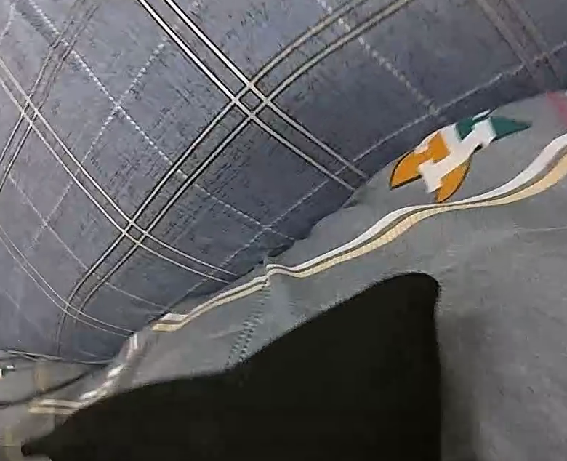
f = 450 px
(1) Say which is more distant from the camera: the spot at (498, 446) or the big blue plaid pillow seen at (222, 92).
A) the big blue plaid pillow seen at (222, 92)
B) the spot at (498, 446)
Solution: A)
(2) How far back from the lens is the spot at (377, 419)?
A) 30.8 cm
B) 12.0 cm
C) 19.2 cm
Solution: B)
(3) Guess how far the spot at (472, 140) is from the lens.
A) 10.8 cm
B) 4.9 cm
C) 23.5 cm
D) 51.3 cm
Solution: C)
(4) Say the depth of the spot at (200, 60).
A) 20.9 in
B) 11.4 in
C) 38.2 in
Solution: B)
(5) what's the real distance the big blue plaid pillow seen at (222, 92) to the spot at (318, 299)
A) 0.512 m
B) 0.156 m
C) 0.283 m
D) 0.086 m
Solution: B)
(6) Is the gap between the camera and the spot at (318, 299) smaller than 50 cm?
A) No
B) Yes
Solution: B)
